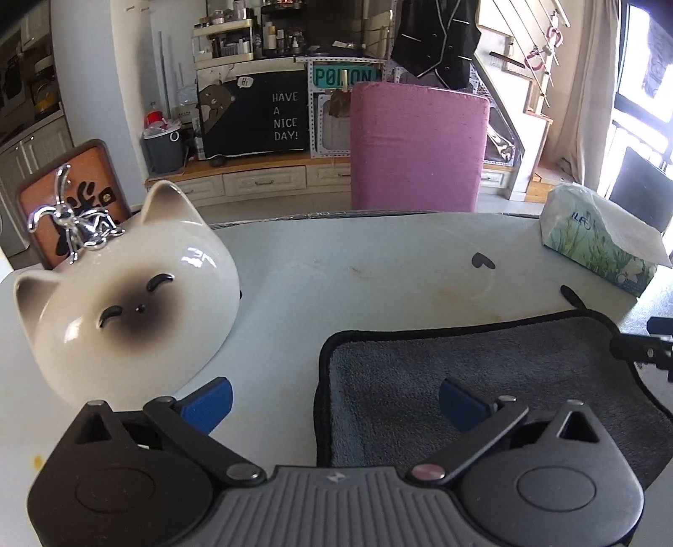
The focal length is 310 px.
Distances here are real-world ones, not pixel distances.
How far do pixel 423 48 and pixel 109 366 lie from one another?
1700 millimetres

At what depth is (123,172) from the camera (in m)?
1.394

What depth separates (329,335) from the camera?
0.233 m

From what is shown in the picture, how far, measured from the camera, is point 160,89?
4.498ft

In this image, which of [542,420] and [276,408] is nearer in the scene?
[542,420]

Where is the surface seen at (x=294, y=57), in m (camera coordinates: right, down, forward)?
(-0.203, -1.228, 1.177)

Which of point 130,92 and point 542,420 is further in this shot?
point 130,92

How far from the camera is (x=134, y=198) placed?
1534 millimetres

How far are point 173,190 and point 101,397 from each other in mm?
138

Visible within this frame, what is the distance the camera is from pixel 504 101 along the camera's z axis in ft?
4.471

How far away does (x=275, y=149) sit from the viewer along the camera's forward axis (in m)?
1.563

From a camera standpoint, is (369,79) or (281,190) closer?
(369,79)

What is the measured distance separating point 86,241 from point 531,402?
30.2 centimetres

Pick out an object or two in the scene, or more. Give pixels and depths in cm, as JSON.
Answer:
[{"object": "pink chair", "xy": [417, 147], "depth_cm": 134.4}, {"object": "grey towel", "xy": [475, 379], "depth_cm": 19.5}, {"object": "white table", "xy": [358, 274], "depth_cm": 27.8}]

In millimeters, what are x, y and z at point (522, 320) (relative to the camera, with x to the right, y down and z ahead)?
(159, 12, 233)

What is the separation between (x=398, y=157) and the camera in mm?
1370

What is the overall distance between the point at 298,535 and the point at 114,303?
153 mm

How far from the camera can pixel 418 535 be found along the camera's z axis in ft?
0.138
